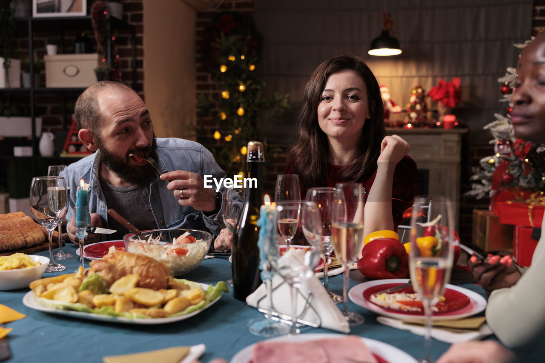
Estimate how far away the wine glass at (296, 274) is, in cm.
76.9
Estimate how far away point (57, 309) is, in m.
0.810
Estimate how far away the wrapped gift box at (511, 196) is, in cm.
376.0
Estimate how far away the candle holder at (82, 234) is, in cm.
118.4
